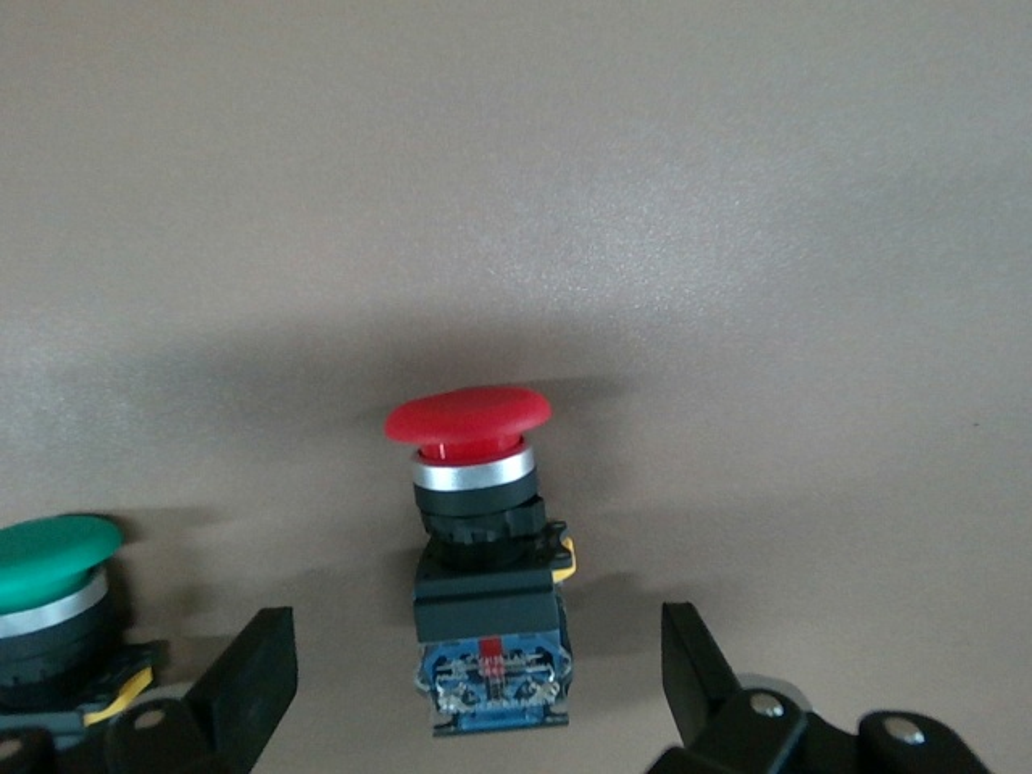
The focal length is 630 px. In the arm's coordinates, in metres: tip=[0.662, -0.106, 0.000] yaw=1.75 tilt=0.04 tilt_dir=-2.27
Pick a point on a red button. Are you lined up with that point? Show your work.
Red button: at (471, 426)
Going straight down, the gripper lands at: (478, 616)
Offset right in the image ≈ 0.000 m
Offset up in the image ≈ 0.052 m
Image right, in the arm's axes = (cos(yaw), sin(yaw)) = (cos(1.75), sin(1.75)) = (-0.178, 0.984)
Image up, in the arm's axes = (-sin(yaw), cos(yaw)) = (-0.984, -0.178)
Move = offset right × image right + offset up × image up = 0.000 × (-0.178, 0.984) + 0.052 × (-0.984, -0.178) = (-0.051, -0.009) m
New position = tip + move = (0.662, -0.106) + (-0.051, -0.009) = (0.611, -0.115) m
Distance to move = √((-0.051)² + (-0.009)²) = 0.052 m
Lined up (within 0.02 m)? 0.052 ≥ 0.02, so no
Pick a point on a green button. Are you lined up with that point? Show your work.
Green button: at (49, 555)
Going straight down, the gripper lands at: (478, 616)
Offset right in the image ≈ -0.105 m
Offset up in the image ≈ 0.021 m
Image right, in the arm's axes = (cos(yaw), sin(yaw)) = (cos(1.75), sin(1.75)) = (-0.178, 0.984)
Image up, in the arm's axes = (-sin(yaw), cos(yaw)) = (-0.984, -0.178)
Move = offset right × image right + offset up × image up = -0.105 × (-0.178, 0.984) + 0.021 × (-0.984, -0.178) = (-0.002, -0.107) m
New position = tip + move = (0.662, -0.106) + (-0.002, -0.107) = (0.660, -0.213) m
Distance to move = √((-0.002)² + (-0.107)²) = 0.107 m
Lined up (within 0.02 m)? 0.107 ≥ 0.02, so no
